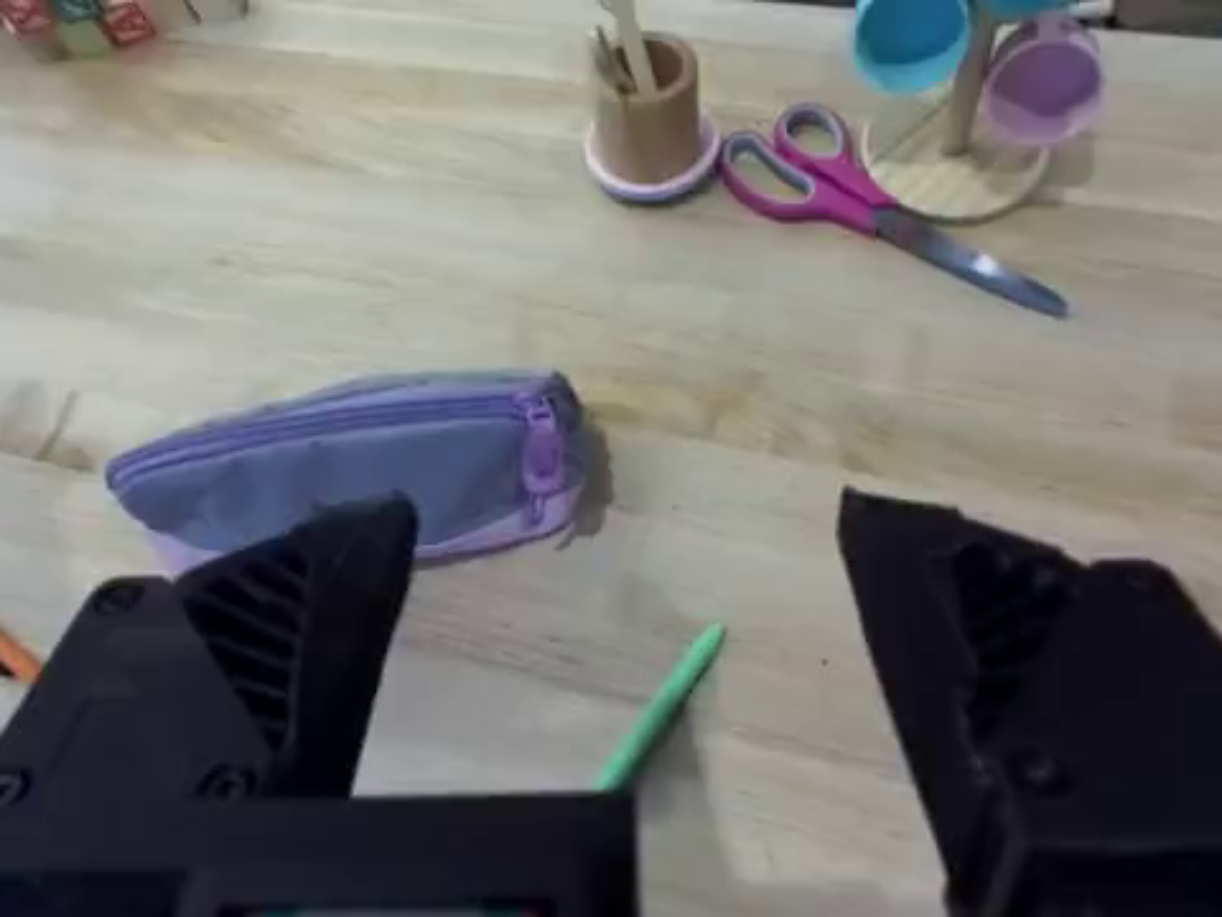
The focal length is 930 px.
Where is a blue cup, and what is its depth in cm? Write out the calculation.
Pixel: (930, 49)
Edge pixels: (854, 47), (966, 47)
Span in the image = 966 - 854 = 112 px
True span ≈ 5.3 cm
Distance from the camera = focal length * true span / span in the image = 930 * 5.3 / 112 = 44.0 cm
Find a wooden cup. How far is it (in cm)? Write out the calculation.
Pixel: (647, 123)
Edge pixels: (596, 109), (698, 109)
Span in the image = 698 - 596 = 102 px
True span ≈ 5.4 cm
Distance from the camera = focal length * true span / span in the image = 930 * 5.4 / 102 = 49.2 cm
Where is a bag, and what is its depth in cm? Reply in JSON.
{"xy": [467, 441], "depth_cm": 39.5}
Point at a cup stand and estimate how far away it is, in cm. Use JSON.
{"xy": [958, 177], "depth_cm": 50.6}
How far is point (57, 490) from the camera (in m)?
0.51
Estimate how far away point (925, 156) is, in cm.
51.5
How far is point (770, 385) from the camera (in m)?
0.48
